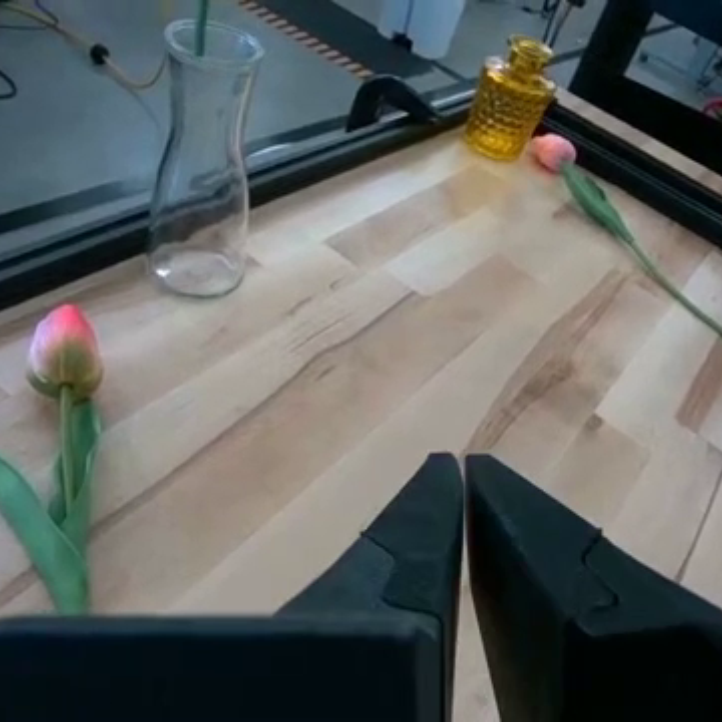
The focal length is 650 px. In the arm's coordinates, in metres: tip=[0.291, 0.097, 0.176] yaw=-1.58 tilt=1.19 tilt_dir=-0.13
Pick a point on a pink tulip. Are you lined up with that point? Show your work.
Pink tulip: at (63, 349)
Where the gripper would land, going straight down: below the image
Offset right in the image ≈ -0.130 m
Offset up in the image ≈ 0.155 m
Image right, in the arm's axes = (cos(yaw), sin(yaw)) = (cos(-1.58), sin(-1.58)) = (-0.009, -1.000)
Image up, in the arm's axes = (-sin(yaw), cos(yaw)) = (1.000, -0.009)
Move = offset right * image right + offset up * image up = -0.130 * (-0.009, -1.000) + 0.155 * (1.000, -0.009) = (0.156, 0.129) m
Goal = tip + move = (0.291, 0.097) + (0.156, 0.129) = (0.447, 0.226) m
Distance to move = sqrt(0.156^2 + 0.129^2) = 0.202 m
Lined up (within 0.02 m)? 0.202 >= 0.02, so no
